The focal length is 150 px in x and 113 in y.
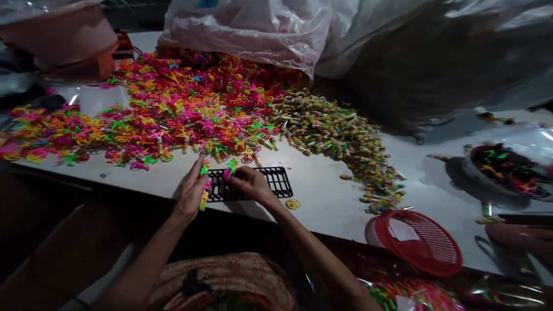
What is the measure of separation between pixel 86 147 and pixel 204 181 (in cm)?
38.6

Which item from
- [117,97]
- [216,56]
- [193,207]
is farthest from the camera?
[216,56]

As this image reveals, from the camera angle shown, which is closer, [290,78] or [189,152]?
[189,152]

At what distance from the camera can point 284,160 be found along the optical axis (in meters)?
0.467

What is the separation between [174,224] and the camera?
0.680 feet

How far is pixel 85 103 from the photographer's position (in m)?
0.299

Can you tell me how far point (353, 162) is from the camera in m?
0.538

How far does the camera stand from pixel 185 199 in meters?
0.220

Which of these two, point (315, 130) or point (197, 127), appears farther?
point (315, 130)

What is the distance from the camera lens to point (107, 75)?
37.4 centimetres

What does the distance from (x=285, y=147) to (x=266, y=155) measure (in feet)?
0.239

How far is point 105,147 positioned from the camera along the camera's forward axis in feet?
0.951

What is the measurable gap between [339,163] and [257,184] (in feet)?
1.031

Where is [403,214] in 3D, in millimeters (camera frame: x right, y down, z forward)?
(280, 186, 487)

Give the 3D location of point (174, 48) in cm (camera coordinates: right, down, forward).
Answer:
(-37.0, -53.6, 45.8)

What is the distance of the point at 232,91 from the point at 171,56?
1.113ft

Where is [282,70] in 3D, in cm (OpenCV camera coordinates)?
(1.8, -40.5, 55.8)

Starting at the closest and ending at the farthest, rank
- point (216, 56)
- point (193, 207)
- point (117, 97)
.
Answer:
1. point (193, 207)
2. point (117, 97)
3. point (216, 56)

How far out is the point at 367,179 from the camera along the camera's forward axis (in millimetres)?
526

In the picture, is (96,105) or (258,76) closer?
(96,105)

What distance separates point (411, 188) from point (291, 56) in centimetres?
60.6

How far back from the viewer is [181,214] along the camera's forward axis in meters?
0.212

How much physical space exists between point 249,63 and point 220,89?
0.495ft
